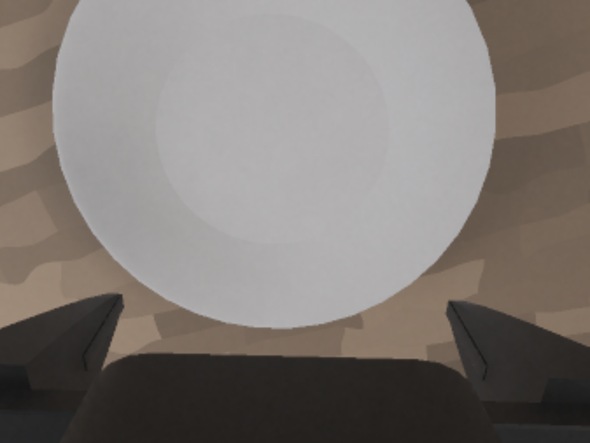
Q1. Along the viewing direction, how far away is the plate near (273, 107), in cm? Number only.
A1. 25

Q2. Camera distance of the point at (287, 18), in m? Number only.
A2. 0.23

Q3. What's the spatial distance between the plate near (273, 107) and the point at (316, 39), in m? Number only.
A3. 0.04

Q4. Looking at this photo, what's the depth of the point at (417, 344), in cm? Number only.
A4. 32

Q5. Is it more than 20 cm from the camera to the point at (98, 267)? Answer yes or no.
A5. yes

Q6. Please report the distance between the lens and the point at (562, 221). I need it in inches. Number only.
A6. 11

